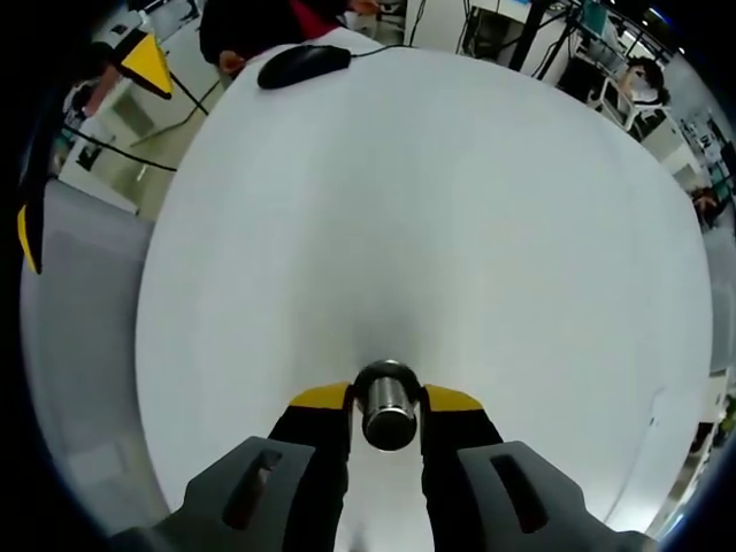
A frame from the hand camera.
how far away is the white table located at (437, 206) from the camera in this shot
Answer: 0.155 metres
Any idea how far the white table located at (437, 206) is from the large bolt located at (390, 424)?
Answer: 0.134 metres
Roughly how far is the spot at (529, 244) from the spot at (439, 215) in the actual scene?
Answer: 0.070 metres
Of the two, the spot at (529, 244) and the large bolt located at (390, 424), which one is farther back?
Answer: the spot at (529, 244)
